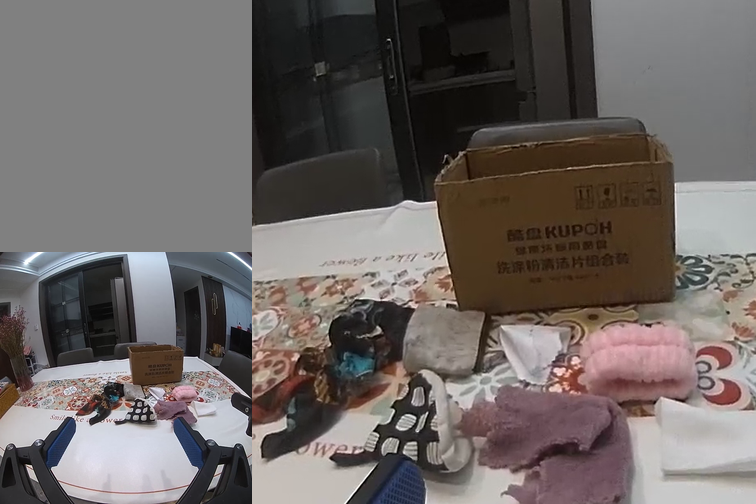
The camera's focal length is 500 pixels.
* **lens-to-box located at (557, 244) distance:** 49 cm
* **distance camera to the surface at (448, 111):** 376 cm
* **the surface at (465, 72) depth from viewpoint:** 383 cm
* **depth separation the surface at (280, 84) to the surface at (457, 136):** 185 cm
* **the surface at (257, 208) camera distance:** 113 cm
